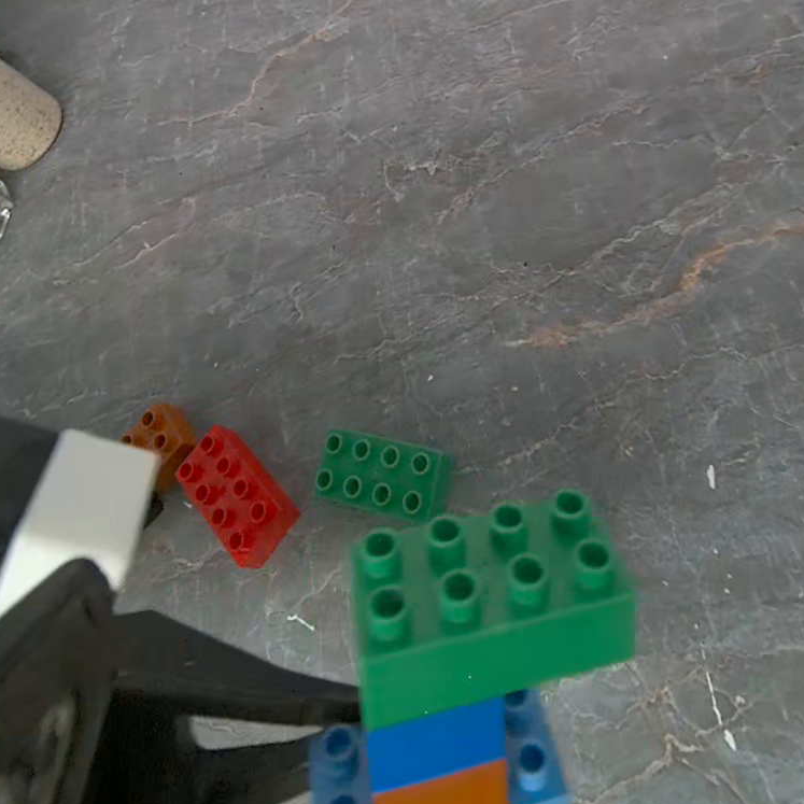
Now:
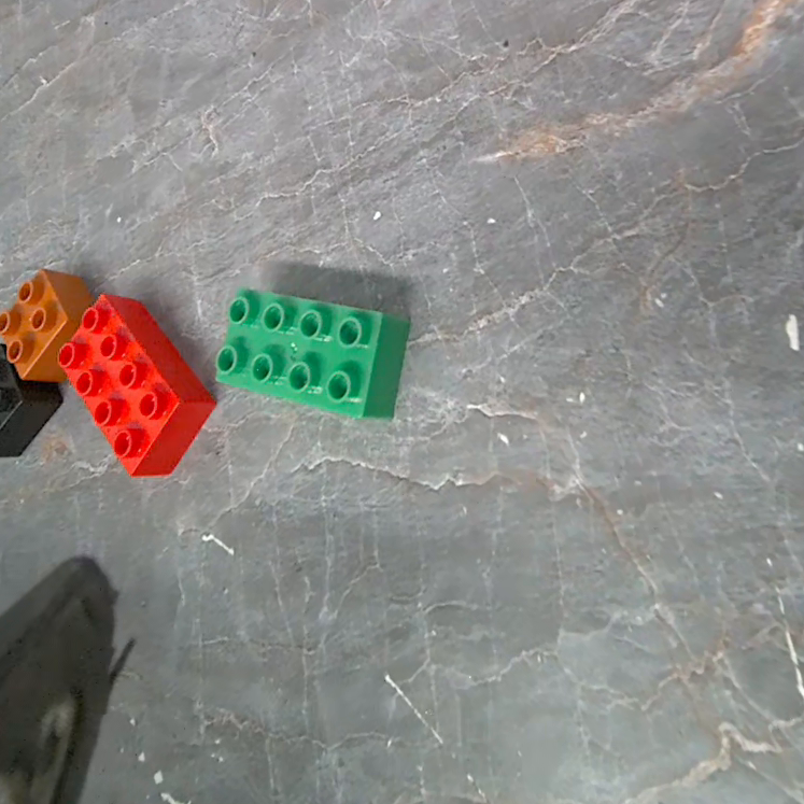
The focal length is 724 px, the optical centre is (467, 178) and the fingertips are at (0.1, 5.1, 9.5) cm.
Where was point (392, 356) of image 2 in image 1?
[445, 482]
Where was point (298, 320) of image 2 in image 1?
[382, 452]
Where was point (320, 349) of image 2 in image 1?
[398, 474]
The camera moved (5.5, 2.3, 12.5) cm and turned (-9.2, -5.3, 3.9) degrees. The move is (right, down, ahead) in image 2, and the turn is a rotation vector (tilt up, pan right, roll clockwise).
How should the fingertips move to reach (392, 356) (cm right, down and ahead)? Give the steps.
Same point in image 1: (445, 482)
Lens distortion: small
Corrected for the turn = (445, 482) rotated by (9.2, 5.3, -3.9) degrees = (527, 352)
Parallax in x = 527 - 392 = 135 px
Pixels from centre = 527 - 467 = 60 px
Depth = (focal length * move right - pixels from centre * move ahead) / parallax = (724 * 5.5 - 60 * 12.5) / 135 = (3982 - 750) / 135 = 3232 / 135 = 23.9 cm
Right of the camera ≈ -2.5 cm
Down from the camera ≈ 5.5 cm
Offset = (right, down, depth) - fingertips = (-2.5, 5.5, 23.9) - (0.1, 5.1, 9.5) = (-2.6, 0.4, 14.4) cm
Between the fingers? no
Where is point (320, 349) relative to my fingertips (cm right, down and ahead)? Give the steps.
Same point in image 1: (398, 474)
Lens distortion: small
Corrected for the turn = (398, 474) rotated by (9.2, 5.3, -3.9) degrees = (482, 346)
Parallax in x = 482 - 320 = 162 px
Pixels from centre = 482 - 467 = 15 px
Depth = (focal length * move right - pixels from centre * move ahead) / parallax = (724 * 5.5 - 15 * 12.5) / 162 = (3982 - 187.5) / 162 = 3794.5 / 162 = 23.4 cm
Right of the camera ≈ -4.7 cm
Down from the camera ≈ 5.1 cm
Offset = (right, down, depth) - fingertips = (-4.7, 5.1, 23.4) - (0.1, 5.1, 9.5) = (-4.8, 0.0, 13.9) cm
Between the fingers? no
